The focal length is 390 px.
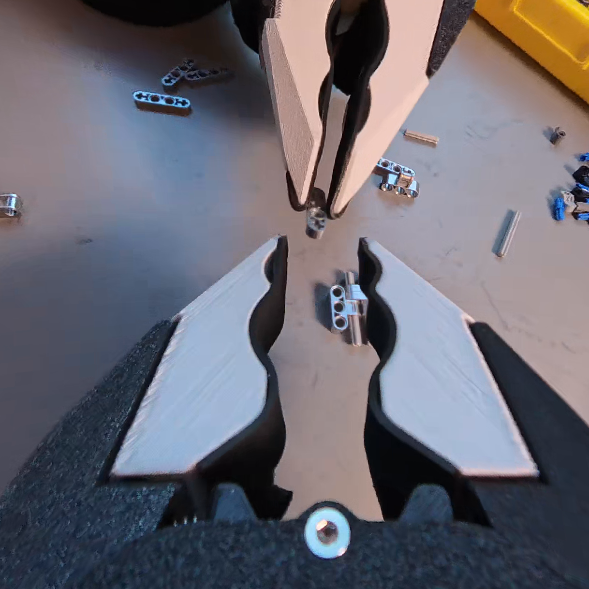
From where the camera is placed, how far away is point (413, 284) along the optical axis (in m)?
0.107

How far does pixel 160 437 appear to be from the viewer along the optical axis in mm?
71

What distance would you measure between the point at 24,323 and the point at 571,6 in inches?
15.54

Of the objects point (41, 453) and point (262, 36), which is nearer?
point (41, 453)

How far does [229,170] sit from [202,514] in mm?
190

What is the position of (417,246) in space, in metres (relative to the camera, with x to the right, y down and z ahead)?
(0.073, -0.028, 0.219)

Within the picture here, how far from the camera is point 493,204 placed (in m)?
0.240

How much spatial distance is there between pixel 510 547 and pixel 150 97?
26.0 cm

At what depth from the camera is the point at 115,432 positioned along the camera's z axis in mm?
73

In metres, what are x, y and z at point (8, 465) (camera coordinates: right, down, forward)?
(-0.103, 0.062, 0.155)

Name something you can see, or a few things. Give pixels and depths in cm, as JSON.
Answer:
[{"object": "yellow bin", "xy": [566, 30], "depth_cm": 27.0}, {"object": "grey connector block", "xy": [348, 314], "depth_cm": 18.9}, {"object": "bench", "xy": [89, 272], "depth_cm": 18.9}]

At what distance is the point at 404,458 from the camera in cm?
6.9

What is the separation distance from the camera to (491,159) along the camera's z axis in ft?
0.842

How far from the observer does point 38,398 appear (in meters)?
0.165

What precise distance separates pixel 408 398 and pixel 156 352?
0.180 ft

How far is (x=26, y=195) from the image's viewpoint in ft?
0.658
